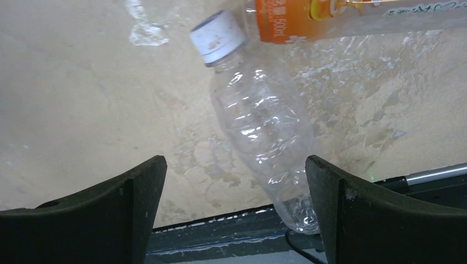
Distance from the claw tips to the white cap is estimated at 3.0 inches.
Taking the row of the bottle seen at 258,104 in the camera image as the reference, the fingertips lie below it.
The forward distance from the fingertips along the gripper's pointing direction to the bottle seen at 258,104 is 2.7 inches.
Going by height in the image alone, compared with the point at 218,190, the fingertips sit higher.
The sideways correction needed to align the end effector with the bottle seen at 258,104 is 0.8 inches right.
